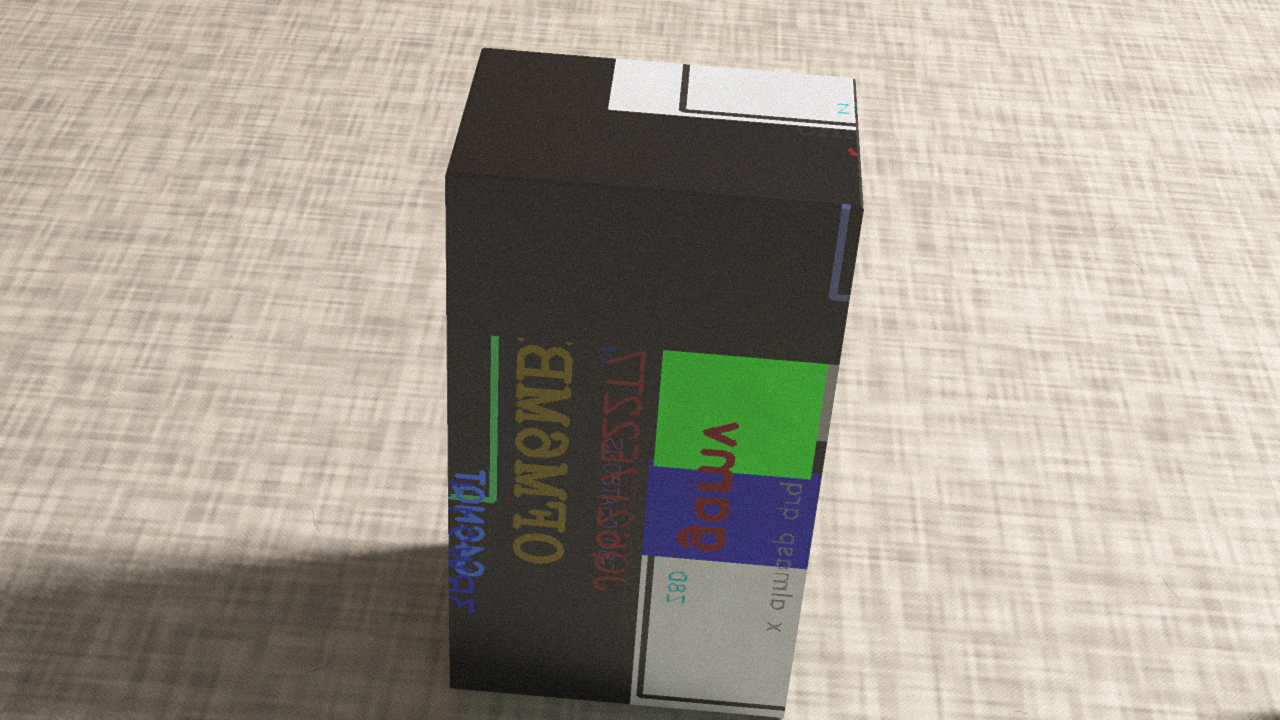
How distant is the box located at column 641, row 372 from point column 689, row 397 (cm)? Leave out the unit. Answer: 1.3
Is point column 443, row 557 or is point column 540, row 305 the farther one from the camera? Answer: point column 443, row 557
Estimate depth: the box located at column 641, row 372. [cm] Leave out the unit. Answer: 42.0
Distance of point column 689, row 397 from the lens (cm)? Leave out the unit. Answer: 42.4
